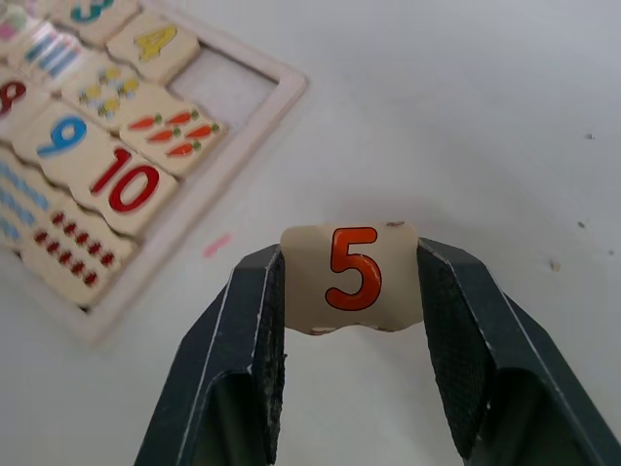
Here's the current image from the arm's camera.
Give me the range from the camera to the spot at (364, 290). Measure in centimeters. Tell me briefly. Looking through the camera, the spot at (364, 290) is about 9.5 cm away.
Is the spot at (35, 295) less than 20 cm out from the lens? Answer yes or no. Yes
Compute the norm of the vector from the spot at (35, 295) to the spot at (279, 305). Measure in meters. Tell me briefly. From the spot at (35, 295) to the spot at (279, 305) it is 0.103 m.
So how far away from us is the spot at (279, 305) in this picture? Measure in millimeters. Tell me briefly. The spot at (279, 305) sits 86 mm from the camera.
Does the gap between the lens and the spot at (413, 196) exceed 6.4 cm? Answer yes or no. Yes
